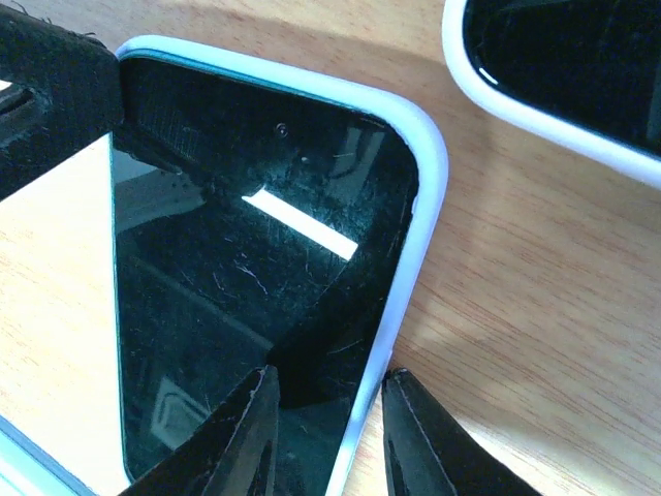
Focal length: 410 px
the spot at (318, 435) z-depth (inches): 4.1
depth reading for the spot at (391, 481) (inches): 3.4
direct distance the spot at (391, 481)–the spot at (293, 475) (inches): 1.5
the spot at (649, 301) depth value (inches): 2.8
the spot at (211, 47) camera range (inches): 3.2
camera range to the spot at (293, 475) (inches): 4.5
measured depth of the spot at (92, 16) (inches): 3.8
